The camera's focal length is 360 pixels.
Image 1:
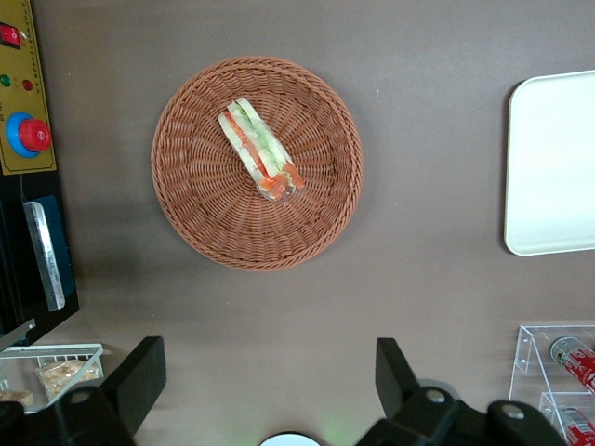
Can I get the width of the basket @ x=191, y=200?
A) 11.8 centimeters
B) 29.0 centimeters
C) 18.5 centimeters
B)
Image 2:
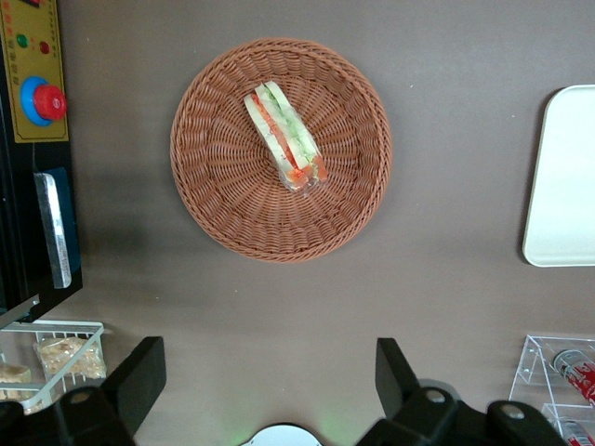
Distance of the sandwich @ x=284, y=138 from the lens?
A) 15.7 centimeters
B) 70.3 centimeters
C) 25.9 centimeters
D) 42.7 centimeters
D)
